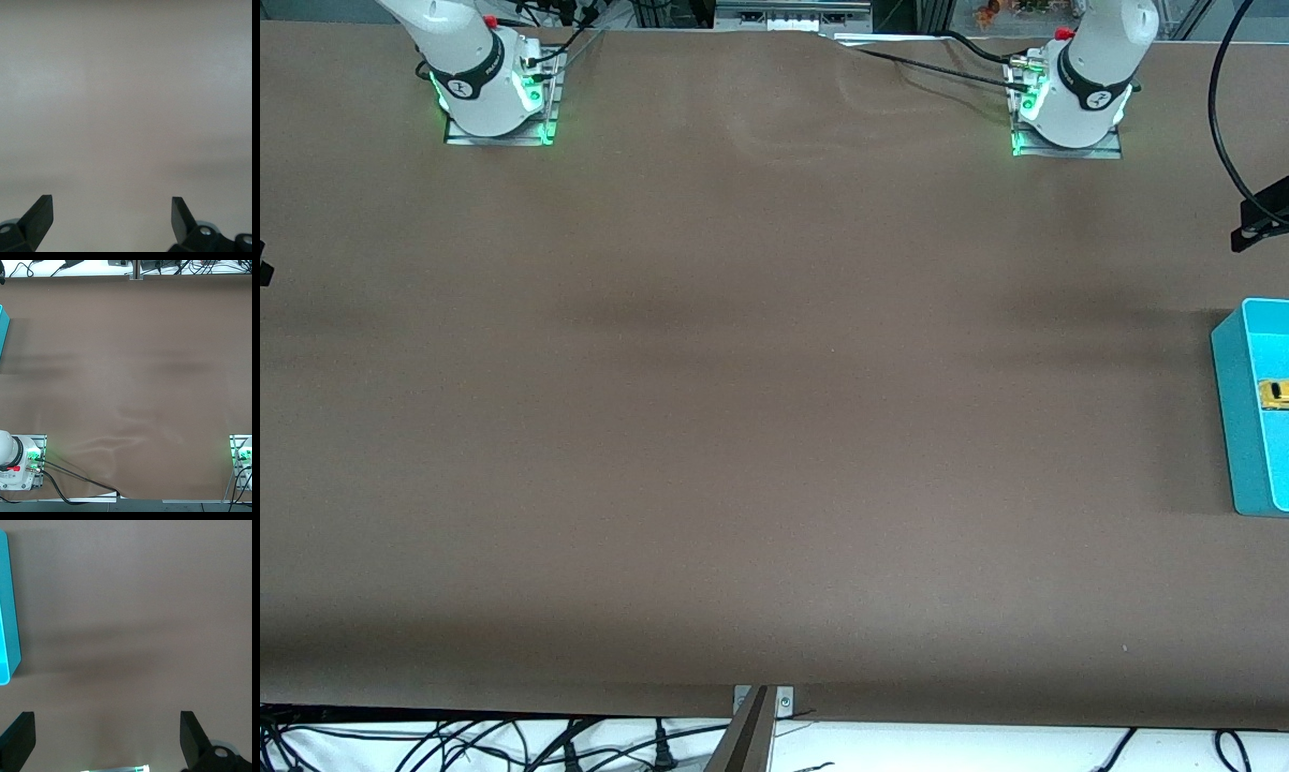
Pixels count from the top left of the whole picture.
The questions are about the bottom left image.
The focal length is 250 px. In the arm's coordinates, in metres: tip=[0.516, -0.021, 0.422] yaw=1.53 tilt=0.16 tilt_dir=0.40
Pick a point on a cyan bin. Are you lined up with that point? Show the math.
Cyan bin: pixel (5, 620)
Where the gripper would land: (106, 606)
Gap right in the image ≈ -0.197 m
Gap up in the image ≈ -0.005 m
Image right, in the arm's axes = (cos(yaw), sin(yaw)) = (cos(1.53), sin(1.53)) = (0.041, 0.999)
Image up, in the arm's axes = (-sin(yaw), cos(yaw)) = (-0.999, 0.041)
Move = gap right × image right + gap up × image up = -0.197 × (0.041, 0.999) + (-0.005) × (-0.999, 0.041) = (-0.003, -0.197) m
New position = tip + move = (0.516, -0.021) + (-0.003, -0.197) = (0.513, -0.218) m
Length of the move = √((-0.003)² + (-0.197)²) = 0.197 m
Lined up (within 0.02 m)? 0.197 ≥ 0.02, so no
